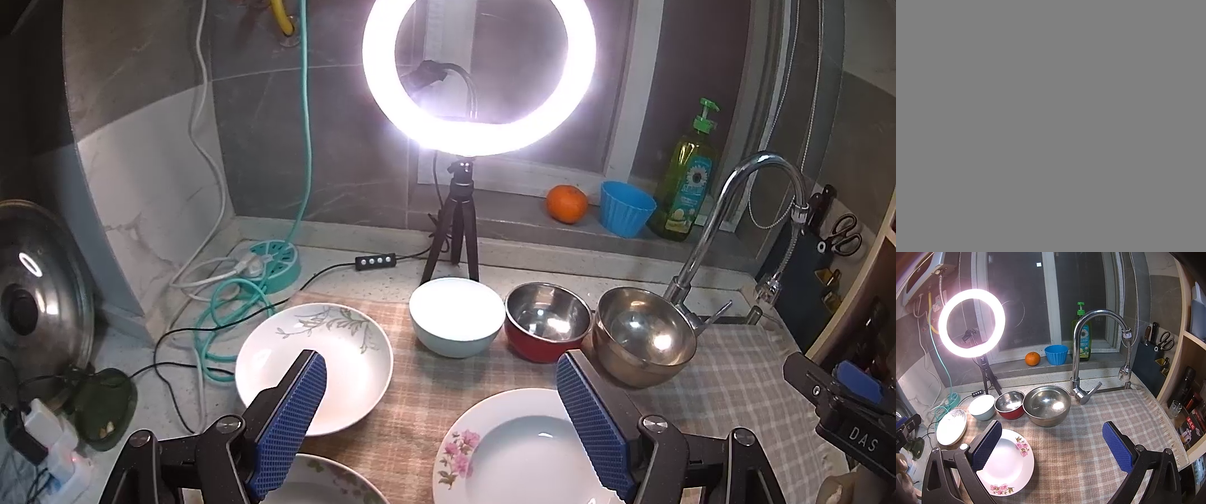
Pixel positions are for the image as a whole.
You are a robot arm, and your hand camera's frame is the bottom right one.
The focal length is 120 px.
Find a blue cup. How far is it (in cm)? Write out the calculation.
Pixel: (1056, 354)
Opposite edges: (1046, 355), (1067, 354)
Size in the image = √((1067 - 1046)² + (355 - 354)²) = 21 px
Real size ≈ 9.3 cm
Depth = focal length × real size / size in the image = 120 × 9.3 / 21 = 53.1 cm
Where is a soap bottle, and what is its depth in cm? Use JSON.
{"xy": [1085, 343], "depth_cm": 50.1}
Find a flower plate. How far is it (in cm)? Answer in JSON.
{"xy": [1009, 461], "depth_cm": 26.4}
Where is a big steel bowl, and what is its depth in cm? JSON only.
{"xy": [1047, 404], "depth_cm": 39.3}
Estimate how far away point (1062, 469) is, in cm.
25.0
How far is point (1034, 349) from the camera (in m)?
0.620
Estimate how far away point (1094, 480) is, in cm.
21.4
